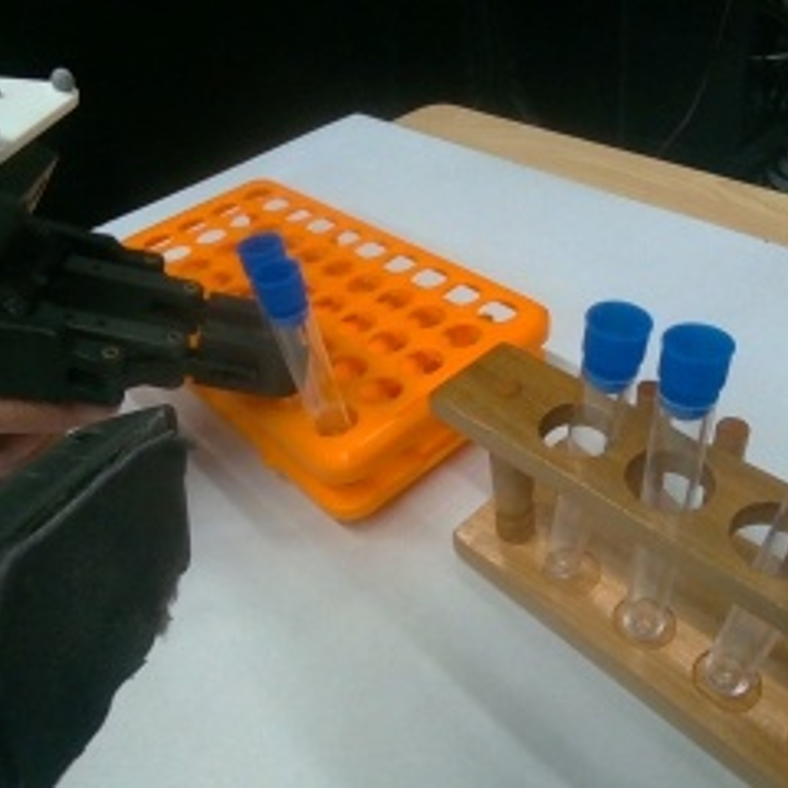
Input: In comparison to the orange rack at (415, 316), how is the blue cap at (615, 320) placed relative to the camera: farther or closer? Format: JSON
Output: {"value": "closer"}
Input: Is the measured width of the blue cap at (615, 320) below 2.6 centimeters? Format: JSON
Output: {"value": true}
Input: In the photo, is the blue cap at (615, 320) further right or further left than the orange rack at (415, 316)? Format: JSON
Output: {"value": "right"}
